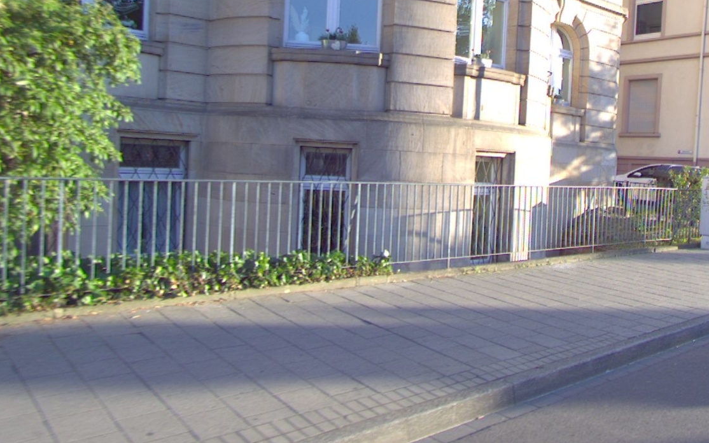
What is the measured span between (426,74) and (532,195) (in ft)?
9.65

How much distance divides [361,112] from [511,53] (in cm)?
319

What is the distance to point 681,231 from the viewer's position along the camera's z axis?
535 inches

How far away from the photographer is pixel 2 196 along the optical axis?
5.10 meters

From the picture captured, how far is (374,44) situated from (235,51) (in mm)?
2061

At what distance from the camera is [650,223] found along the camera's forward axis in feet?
46.7

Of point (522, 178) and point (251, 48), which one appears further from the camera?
point (522, 178)

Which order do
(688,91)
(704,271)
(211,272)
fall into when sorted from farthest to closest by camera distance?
(688,91) > (704,271) > (211,272)

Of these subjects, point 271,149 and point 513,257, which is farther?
point 513,257

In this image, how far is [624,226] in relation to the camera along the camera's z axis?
46.4ft

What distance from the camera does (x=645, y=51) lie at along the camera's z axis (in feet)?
77.5

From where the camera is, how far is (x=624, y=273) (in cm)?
838

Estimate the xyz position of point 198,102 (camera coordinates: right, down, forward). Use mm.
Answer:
(-2332, -1736, 9515)

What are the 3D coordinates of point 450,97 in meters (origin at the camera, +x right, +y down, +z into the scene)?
(1.45, -1.78, 9.32)

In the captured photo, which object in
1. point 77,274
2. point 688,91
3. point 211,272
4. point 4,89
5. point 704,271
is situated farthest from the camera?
point 688,91

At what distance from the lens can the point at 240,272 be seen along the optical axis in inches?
240

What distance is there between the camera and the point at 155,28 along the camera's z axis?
9.14 metres

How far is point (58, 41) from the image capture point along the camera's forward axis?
5.04m

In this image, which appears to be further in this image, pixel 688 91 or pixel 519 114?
pixel 688 91

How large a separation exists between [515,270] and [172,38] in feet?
19.0

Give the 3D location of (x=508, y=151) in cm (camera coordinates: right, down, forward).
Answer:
(251, -110, 1012)

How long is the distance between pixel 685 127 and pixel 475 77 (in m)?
16.6

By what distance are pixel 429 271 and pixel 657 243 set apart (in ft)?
24.1
